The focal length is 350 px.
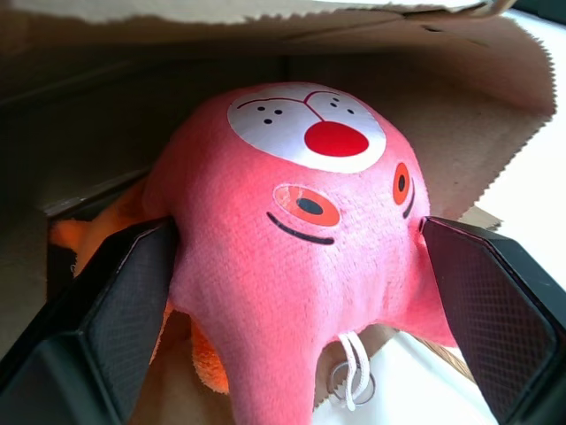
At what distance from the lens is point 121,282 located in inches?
2.53

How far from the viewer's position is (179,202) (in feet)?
0.288

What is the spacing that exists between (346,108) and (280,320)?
0.066 meters

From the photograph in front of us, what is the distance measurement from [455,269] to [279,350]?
47mm

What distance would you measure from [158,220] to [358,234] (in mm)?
49

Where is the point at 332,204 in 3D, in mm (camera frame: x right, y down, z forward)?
(13, -2, 82)

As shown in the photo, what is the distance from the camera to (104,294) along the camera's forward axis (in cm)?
6.0

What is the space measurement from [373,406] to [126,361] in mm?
113

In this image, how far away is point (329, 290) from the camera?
0.082 metres

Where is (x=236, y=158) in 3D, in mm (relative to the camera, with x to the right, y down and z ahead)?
(-11, -14, 89)

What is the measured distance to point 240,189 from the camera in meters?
0.084

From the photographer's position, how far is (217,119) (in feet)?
0.329

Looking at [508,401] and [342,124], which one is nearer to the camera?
[508,401]

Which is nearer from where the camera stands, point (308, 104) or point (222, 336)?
point (222, 336)

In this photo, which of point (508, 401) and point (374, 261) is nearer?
point (508, 401)

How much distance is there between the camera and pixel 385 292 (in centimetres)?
10.0

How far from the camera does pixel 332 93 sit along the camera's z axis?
0.115m

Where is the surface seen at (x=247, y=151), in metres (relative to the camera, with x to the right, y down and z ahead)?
(-0.008, -0.015, 0.090)

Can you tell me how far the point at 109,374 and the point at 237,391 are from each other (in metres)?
0.029

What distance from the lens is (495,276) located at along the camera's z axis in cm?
6.8

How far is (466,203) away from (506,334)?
0.064 m
